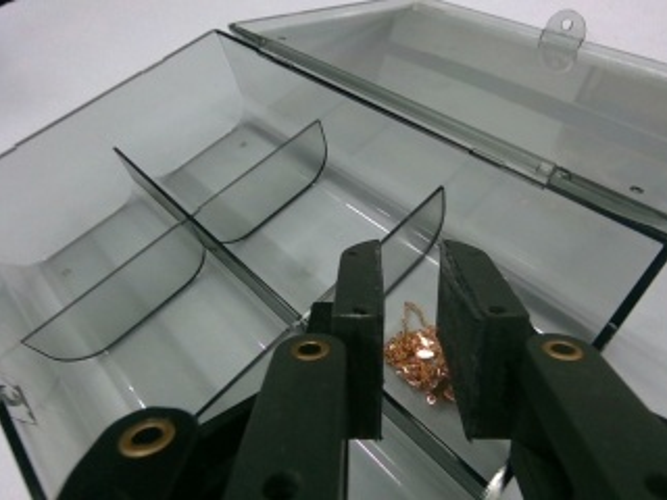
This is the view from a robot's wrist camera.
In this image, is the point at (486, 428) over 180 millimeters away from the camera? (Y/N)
N.

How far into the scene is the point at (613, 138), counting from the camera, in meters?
It's 0.17 meters away.

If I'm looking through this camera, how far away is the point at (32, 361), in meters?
0.13 meters from the camera.

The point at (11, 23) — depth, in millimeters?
Roughly 355 millimeters.

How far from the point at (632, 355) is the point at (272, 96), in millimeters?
My estimate is 159 millimeters.

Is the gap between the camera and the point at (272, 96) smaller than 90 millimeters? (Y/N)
N.

